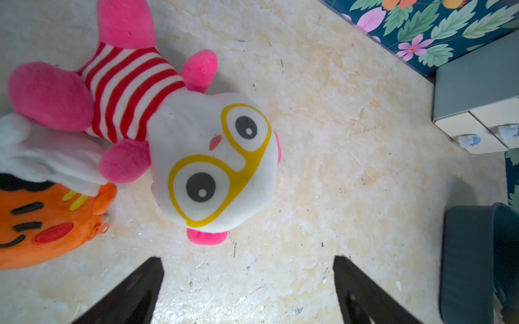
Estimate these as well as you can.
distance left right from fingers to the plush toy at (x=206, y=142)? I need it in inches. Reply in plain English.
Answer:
For the plush toy at (x=206, y=142): 1.3 in left.
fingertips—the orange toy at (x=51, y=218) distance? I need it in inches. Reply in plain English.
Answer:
Close to 5.4 in.
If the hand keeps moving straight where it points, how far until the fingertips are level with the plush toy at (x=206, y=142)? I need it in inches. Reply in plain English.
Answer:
2.4 in in the pointing direction.
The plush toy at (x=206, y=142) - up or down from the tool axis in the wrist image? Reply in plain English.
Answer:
In the picture, up.
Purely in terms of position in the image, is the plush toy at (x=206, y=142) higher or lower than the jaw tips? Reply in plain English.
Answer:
The plush toy at (x=206, y=142) is higher in the image.
